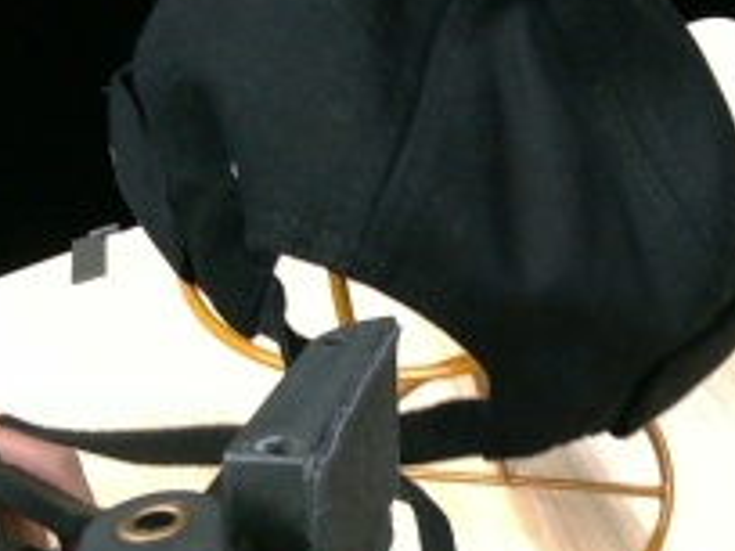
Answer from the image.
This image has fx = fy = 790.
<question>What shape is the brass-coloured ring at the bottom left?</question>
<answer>Round, with a hole in it</answer>
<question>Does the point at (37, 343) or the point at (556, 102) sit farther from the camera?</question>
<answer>point at (37, 343)</answer>
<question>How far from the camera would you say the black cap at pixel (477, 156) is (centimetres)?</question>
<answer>17.0</answer>
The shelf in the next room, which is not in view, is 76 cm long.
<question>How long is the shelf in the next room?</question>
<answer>The shelf in the next room is 76 cm long.</answer>
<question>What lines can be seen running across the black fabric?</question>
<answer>Seams or creases</answer>
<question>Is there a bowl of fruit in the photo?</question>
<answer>No, there is no bowl of fruit in view.</answer>
